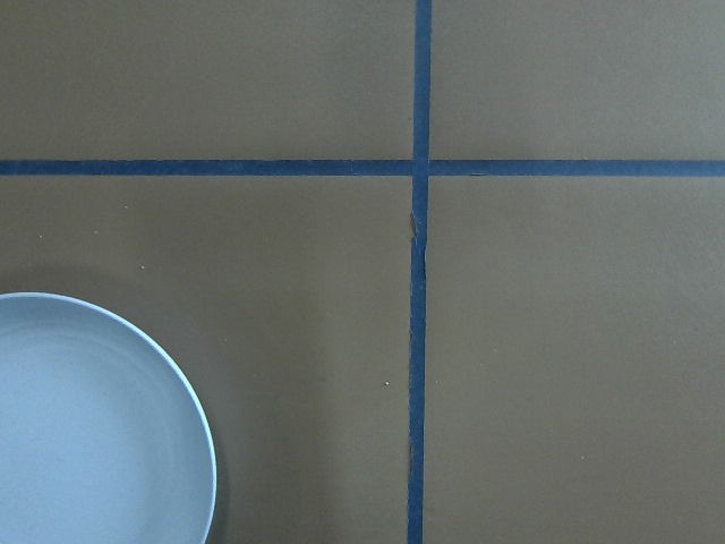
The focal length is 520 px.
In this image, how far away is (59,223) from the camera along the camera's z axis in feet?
1.132

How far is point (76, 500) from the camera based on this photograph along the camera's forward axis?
13.65 inches

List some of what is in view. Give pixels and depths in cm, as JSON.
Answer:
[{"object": "blue plate", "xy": [92, 418], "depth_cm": 34.6}]

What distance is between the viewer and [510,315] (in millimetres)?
340

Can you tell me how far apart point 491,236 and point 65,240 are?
27.9 cm

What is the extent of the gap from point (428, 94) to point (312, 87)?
0.245ft

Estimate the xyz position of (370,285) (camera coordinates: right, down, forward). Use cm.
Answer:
(0.5, 1.0, 34.1)

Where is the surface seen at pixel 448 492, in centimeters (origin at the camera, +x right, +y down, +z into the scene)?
(5.6, 14.7, 34.7)

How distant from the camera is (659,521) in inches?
13.56

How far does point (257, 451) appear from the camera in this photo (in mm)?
350

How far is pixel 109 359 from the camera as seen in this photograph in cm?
34.2

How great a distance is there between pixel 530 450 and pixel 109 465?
10.96 inches

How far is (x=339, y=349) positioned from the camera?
34.4 centimetres

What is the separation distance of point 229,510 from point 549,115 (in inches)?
13.17

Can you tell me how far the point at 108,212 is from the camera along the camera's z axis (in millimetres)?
344
